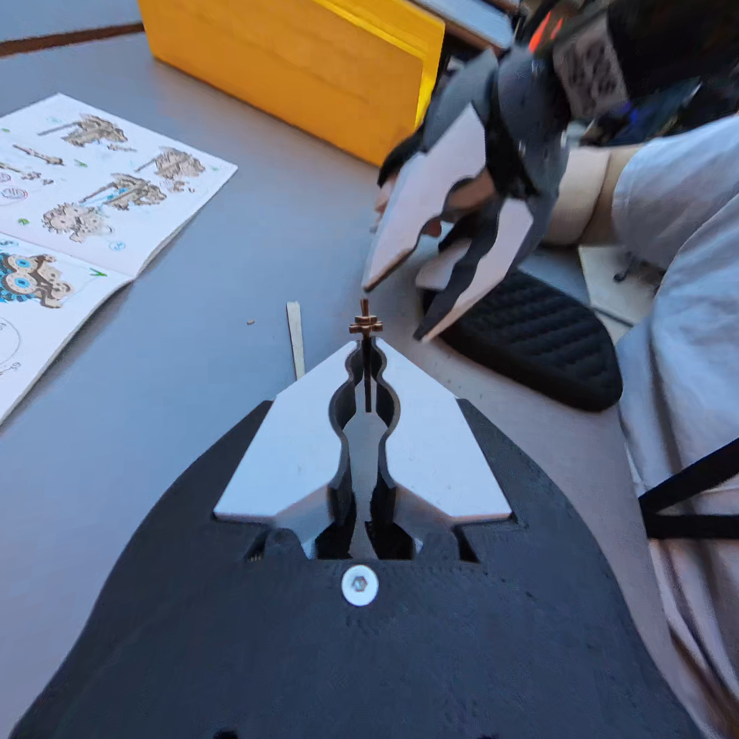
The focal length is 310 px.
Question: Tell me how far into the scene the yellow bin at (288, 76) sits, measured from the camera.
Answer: About 12.1 in

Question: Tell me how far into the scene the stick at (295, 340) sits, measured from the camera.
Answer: About 7.7 in

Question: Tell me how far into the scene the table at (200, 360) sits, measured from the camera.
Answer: About 6.8 in

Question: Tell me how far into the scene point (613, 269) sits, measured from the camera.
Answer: About 88.1 in

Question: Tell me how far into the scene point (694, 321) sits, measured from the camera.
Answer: About 9.3 in

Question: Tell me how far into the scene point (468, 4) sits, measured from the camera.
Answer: About 58.7 in

